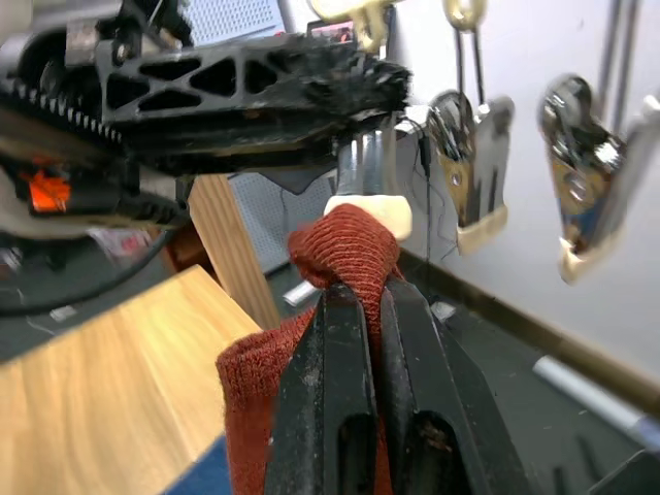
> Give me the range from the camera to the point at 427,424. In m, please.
0.061 meters, roughly.
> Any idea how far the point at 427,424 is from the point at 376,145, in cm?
The distance is about 7.3 centimeters.
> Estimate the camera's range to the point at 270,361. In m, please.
Estimated at 0.095 meters.
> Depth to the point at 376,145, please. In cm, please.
Roughly 10.9 centimeters.
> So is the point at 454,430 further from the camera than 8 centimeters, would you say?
no
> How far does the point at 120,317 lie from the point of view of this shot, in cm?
50.4 centimeters.
